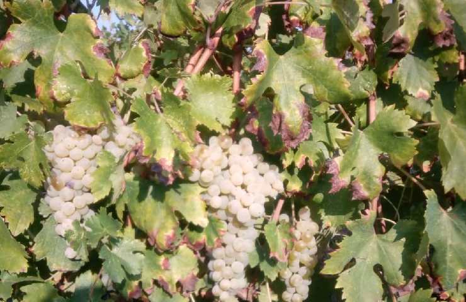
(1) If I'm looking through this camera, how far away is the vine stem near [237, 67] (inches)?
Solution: 38.4in from the camera.
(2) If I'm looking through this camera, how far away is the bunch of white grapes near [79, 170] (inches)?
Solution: 36.3in from the camera.
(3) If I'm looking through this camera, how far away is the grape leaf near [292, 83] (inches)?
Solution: 35.0in from the camera.
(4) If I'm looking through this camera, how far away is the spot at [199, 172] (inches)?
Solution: 36.4in from the camera.
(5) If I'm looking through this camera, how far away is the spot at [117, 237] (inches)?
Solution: 35.9in from the camera.
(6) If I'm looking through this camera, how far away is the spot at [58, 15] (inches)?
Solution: 38.9in from the camera.
